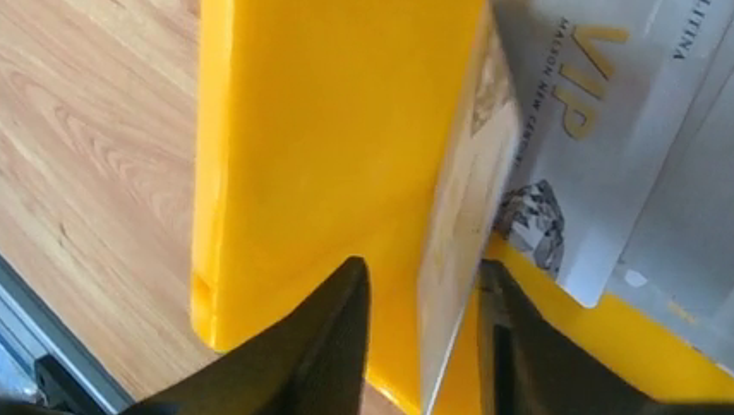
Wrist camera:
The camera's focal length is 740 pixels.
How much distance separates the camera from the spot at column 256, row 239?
Maybe 15.1cm.

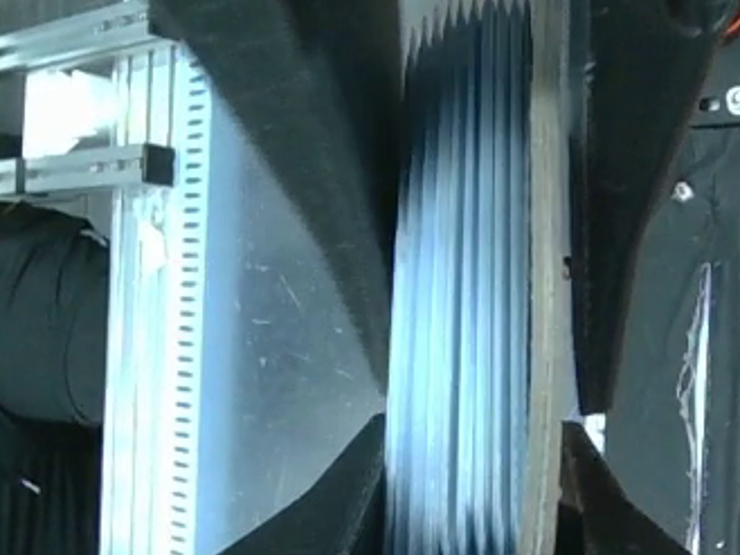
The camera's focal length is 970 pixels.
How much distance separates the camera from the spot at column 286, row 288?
Maybe 66.2cm.

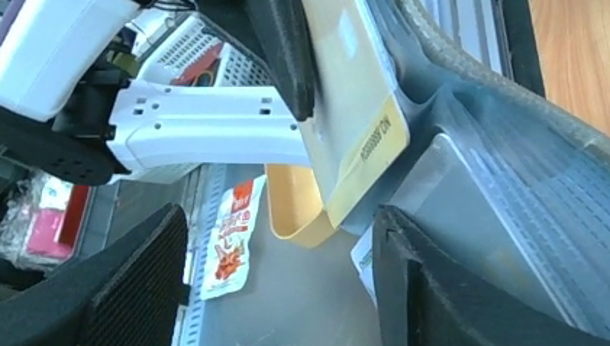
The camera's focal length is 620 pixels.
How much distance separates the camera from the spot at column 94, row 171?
Maybe 49.9cm.

